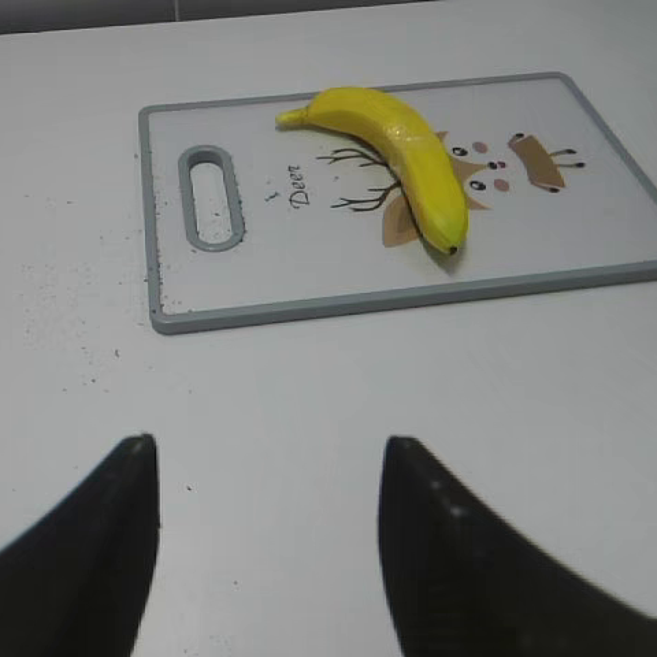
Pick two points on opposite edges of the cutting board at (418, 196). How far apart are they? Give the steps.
True size ≈ 35.3 cm
Endpoints: (145, 221), (645, 176)
Apparent size = √((645 - 145)² + (221 - 176)²) = 502 px
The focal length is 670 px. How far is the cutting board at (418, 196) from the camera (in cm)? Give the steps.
Depth = focal length · true size / apparent size = 670 · 35.3 / 502 = 47.1 cm
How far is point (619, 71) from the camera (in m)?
0.560
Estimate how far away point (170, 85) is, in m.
0.577
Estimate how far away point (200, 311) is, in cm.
41.7
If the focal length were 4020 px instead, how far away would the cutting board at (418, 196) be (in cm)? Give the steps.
Depth = focal length · true size / apparent size = 4020 · 35.3 / 502 = 282.7 cm
